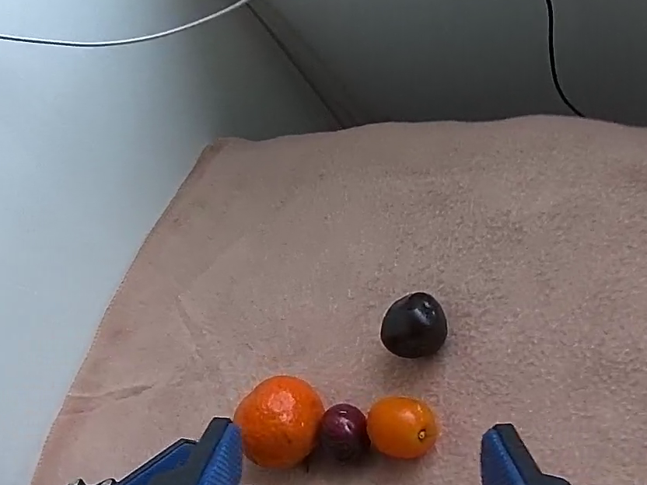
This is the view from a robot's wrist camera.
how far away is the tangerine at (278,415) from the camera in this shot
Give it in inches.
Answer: 7.4
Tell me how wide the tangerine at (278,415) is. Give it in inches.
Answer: 1.4
